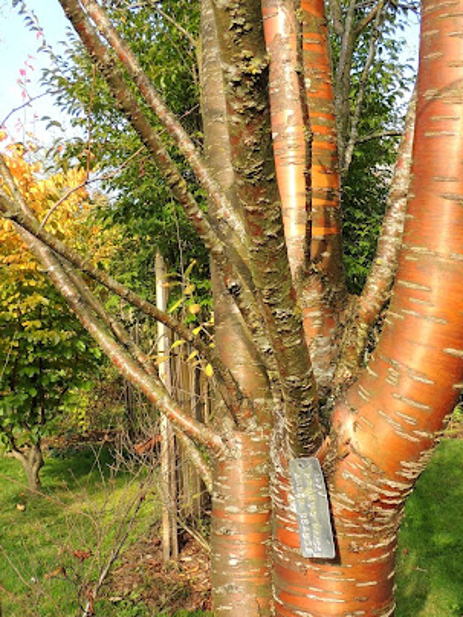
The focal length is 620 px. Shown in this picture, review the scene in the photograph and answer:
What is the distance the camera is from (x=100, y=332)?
1663 millimetres

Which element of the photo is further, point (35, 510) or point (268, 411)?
point (35, 510)

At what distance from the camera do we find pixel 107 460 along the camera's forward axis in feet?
24.6

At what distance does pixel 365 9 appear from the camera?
500cm

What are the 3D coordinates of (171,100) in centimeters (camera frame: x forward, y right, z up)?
(587, -54, 193)

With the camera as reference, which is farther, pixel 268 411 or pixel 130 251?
pixel 130 251

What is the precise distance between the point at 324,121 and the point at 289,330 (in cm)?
77

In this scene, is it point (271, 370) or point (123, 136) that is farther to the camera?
point (123, 136)

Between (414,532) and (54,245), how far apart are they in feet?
16.6

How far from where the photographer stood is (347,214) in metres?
6.40

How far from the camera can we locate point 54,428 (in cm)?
695

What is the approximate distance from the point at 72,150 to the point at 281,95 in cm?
417

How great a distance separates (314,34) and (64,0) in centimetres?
83

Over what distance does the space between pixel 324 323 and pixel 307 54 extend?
718 mm

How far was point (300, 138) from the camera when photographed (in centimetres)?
161

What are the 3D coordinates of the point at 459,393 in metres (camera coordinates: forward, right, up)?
(1.08, 0.40, -0.15)

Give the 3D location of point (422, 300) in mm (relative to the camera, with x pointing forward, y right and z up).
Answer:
(1102, 343, 15)

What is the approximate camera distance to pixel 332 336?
1.48 metres

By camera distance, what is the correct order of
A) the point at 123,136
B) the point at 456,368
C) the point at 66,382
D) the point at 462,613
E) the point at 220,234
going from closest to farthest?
the point at 456,368 → the point at 220,234 → the point at 462,613 → the point at 123,136 → the point at 66,382

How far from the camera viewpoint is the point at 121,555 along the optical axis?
4821mm

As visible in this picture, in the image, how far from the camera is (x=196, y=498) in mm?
4999

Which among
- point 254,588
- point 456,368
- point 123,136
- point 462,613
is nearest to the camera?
point 456,368

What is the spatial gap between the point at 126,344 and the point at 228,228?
1.78 feet
